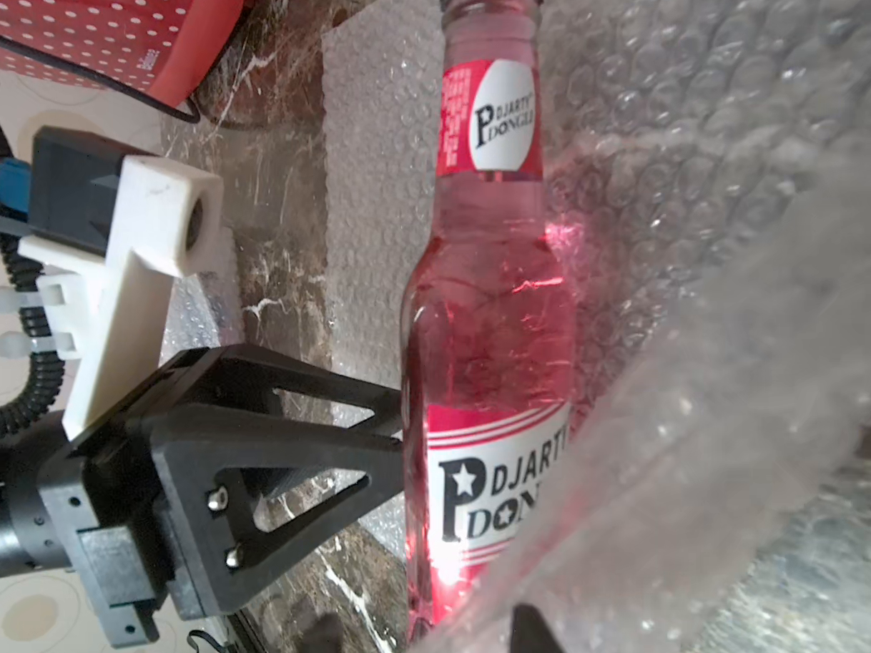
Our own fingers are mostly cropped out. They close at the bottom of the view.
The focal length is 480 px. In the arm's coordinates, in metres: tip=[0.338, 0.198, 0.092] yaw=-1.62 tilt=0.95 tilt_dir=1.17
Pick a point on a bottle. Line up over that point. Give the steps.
Bottle: at (488, 307)
Going straight down, the gripper lands at: (647, 511)
Gap right in the image ≈ -0.022 m
Gap up in the image ≈ 0.057 m
Image right, in the arm's axes = (cos(yaw), sin(yaw)) = (cos(-1.62), sin(-1.62)) = (-0.049, -0.999)
Image up, in the arm's axes = (-sin(yaw), cos(yaw)) = (0.999, -0.049)
Move = gap right × image right + gap up × image up = -0.022 × (-0.049, -0.999) + 0.057 × (0.999, -0.049) = (0.058, 0.019) m
Goal = tip + move = (0.338, 0.198) + (0.058, 0.019) = (0.396, 0.217) m
Length of the move = √(0.058² + 0.019²) = 0.061 m
Lined up to begin with (within 0.02 m)? 0.061 ≥ 0.02, so no
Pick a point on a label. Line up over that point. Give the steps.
Label: at (488, 114)
Going straight down, the gripper lands at: (647, 511)
Gap right in the image ≈ -0.024 m
Gap up in the image ≈ 0.101 m
Image right, in the arm's axes = (cos(yaw), sin(yaw)) = (cos(-1.62), sin(-1.62)) = (-0.049, -0.999)
Image up, in the arm's axes = (-sin(yaw), cos(yaw)) = (0.999, -0.049)
Move = gap right × image right + gap up × image up = -0.024 × (-0.049, -0.999) + 0.101 × (0.999, -0.049) = (0.102, 0.019) m
Goal = tip + move = (0.338, 0.198) + (0.102, 0.019) = (0.440, 0.217) m
Length of the move = √(0.102² + 0.019²) = 0.104 m
Lined up to begin with (within 0.02 m)? 0.104 ≥ 0.02, so no
